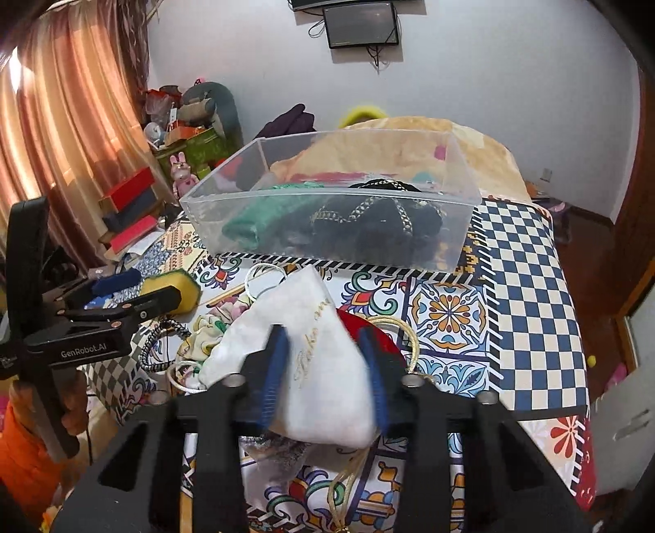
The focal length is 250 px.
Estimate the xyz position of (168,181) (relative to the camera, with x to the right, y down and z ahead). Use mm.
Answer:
(-1102, -663, 1524)

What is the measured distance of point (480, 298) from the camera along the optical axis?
6.65 inches

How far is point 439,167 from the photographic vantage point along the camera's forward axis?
0.260 meters

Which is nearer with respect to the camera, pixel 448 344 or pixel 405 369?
pixel 405 369

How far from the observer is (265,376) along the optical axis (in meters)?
0.081

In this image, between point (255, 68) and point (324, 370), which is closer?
point (324, 370)

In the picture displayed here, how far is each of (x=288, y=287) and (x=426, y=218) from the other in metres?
0.101

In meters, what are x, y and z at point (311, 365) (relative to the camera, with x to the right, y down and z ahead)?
(-0.004, 0.039, 0.102)

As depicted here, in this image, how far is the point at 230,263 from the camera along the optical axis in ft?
0.831

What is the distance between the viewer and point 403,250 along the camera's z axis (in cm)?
18.7

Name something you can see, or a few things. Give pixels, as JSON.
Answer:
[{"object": "black-and-white braided band", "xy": [157, 349]}, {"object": "clear plastic bin", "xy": [327, 242]}]

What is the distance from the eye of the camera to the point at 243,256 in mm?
257

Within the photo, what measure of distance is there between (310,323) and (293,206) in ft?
0.335

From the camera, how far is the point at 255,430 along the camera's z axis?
0.205ft

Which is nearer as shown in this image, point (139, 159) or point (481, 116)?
point (481, 116)

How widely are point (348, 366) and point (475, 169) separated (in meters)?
0.703

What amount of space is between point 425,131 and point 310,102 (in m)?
1.460

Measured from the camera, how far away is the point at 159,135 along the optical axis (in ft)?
4.609
